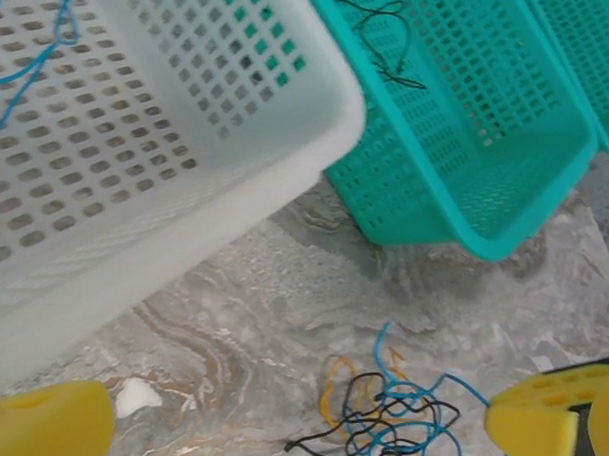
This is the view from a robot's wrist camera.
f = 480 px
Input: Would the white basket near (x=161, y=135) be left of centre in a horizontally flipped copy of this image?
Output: no
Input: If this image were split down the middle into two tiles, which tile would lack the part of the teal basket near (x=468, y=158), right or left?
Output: left
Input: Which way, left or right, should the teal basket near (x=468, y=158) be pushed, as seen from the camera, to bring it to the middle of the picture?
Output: left
